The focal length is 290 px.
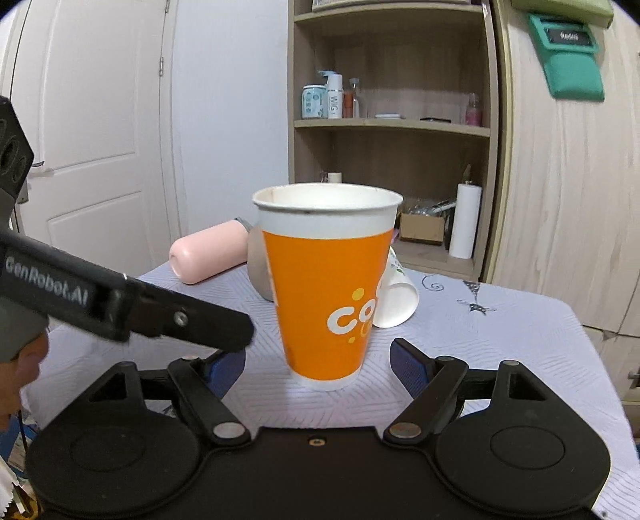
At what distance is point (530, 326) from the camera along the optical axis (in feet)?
0.87

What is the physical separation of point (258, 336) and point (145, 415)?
0.21 meters

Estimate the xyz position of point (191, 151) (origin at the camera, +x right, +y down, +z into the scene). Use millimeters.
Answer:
(-591, -612, 1255)

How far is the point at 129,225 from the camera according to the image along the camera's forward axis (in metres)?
1.15

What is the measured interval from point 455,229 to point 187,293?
1.986 feet

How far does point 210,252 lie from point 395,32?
2.506 feet

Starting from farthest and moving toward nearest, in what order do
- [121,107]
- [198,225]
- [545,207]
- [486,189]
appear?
[198,225] → [121,107] → [486,189] → [545,207]

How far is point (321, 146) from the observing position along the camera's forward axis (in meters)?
0.80

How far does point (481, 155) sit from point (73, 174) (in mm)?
1390

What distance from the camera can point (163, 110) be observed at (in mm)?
1122

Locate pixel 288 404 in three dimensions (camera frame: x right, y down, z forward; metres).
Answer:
(-0.018, 0.086, 0.193)

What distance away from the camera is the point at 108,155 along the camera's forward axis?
3.138ft

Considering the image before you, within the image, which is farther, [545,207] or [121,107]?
[121,107]

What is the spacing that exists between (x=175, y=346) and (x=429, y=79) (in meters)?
0.92

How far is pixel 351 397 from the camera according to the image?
0.20 m

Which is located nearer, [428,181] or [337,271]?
[337,271]

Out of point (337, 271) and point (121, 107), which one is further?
point (121, 107)

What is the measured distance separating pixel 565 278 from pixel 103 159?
156.0 cm

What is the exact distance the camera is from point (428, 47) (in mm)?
642

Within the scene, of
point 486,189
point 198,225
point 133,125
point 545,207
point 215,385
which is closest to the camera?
point 215,385

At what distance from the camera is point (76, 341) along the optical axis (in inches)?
9.06

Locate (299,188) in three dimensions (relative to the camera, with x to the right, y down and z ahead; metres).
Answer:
(-0.011, -0.062, 0.200)

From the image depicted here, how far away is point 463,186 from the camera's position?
602mm
